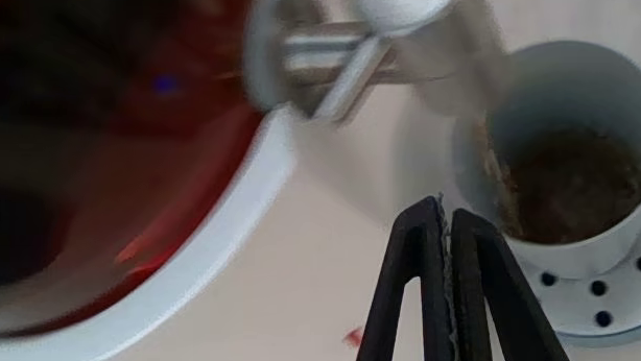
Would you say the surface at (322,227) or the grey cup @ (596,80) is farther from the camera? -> The grey cup @ (596,80).
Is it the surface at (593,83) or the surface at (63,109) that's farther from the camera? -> The surface at (593,83).
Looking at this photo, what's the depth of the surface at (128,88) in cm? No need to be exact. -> 16 cm.
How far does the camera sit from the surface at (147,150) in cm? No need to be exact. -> 17 cm.
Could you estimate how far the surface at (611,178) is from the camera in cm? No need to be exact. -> 27 cm.
